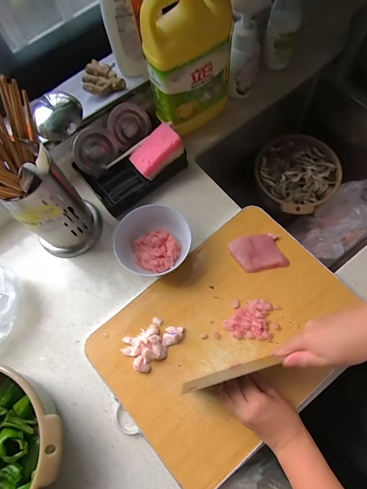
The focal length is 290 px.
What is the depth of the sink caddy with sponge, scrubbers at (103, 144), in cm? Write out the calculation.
Opposite edges: (72, 168), (155, 110)
True size ~ 19.1 cm
Size in pixels = sqrt((155 - 72)**2 + (168 - 110)**2) = 101 px
Depth = focal length * true size / size in pixels = 290 * 19.1 / 101 = 54.8 cm
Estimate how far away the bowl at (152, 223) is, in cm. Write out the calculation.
Opposite edges: (113, 240), (191, 240)
True size ~ 13.5 cm
Size in pixels = 191 - 113 = 78 px
Depth = focal length * true size / size in pixels = 290 * 13.5 / 78 = 50.2 cm
